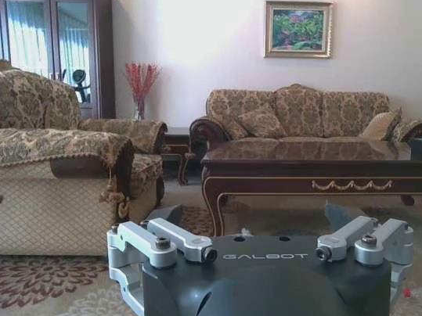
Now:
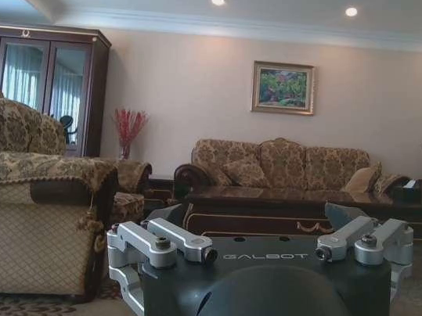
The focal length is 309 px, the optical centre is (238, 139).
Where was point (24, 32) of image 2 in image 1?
out of view
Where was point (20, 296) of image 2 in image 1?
[59, 257]
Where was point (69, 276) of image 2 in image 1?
[99, 240]
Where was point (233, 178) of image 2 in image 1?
[249, 129]
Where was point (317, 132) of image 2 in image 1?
[334, 76]
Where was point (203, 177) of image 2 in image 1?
[218, 130]
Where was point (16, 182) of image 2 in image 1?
[37, 161]
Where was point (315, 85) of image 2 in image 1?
[332, 24]
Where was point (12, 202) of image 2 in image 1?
[36, 179]
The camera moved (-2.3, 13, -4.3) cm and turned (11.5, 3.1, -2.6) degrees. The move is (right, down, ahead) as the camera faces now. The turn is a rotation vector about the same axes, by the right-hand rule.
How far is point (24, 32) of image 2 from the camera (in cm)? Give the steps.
Same point in image 1: out of view, so can't triangulate
Depth ≈ 328.6 cm
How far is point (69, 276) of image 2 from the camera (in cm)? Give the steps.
Same point in image 1: (99, 240)
Lens distortion: small
Without the rotation = (99, 240) rotated by (-11.5, -3.1, 2.6) degrees = (58, 311)
Shift in y = 311 - 276 = 35 px
Pixels from centre = 311 - 139 = 172 px
Depth = (focal length × move down - pixels from centre × move ahead) / shift = (309 × 13 - 172 × (-4.3)) / 35 = (4017 - (-739.6)) / 35 = 4756.6 / 35 = 135.9 cm
